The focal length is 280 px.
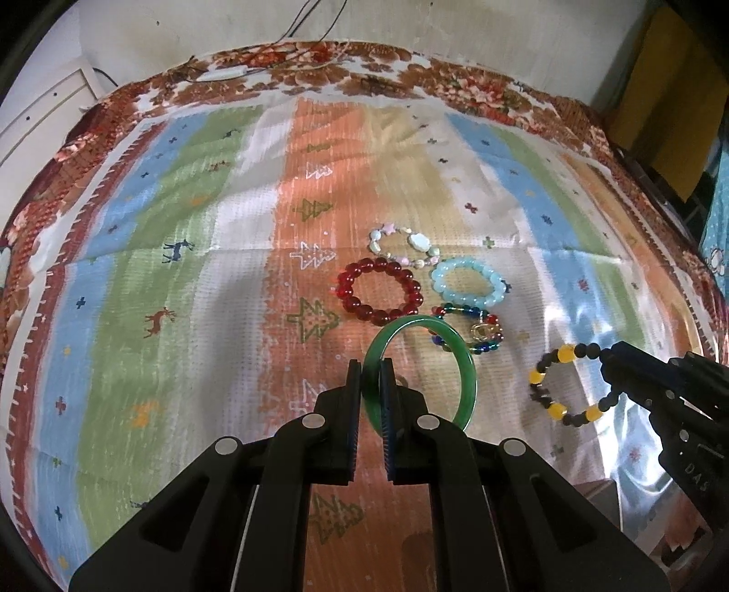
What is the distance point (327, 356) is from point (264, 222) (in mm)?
158

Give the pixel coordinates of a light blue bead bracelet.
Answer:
(469, 285)

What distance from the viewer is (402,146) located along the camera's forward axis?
385 millimetres

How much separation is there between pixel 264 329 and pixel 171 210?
208 mm

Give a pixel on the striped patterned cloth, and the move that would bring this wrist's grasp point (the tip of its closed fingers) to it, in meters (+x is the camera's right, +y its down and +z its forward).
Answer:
(228, 273), offset (-0.126, -0.059, 0.098)

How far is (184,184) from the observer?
11.27 inches

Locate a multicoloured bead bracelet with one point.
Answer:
(474,330)

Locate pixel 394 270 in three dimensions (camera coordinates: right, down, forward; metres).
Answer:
(0.023, -0.028, 0.256)

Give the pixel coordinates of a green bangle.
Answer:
[465,364]

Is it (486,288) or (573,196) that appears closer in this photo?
(486,288)

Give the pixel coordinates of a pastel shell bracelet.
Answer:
[403, 246]

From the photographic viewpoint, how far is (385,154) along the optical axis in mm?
366

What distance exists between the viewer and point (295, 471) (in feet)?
0.191

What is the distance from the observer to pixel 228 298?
21.6 centimetres

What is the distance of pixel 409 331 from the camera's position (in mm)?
229

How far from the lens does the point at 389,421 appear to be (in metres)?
0.080

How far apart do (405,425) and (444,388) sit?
0.446 ft

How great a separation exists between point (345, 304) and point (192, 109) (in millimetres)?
592

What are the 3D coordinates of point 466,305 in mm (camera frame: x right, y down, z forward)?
(89, 4, 247)

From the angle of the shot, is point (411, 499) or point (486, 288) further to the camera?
point (486, 288)

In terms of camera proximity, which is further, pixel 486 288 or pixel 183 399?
pixel 486 288

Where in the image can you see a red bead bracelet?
[381,292]

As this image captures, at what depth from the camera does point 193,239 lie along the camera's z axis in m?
0.242
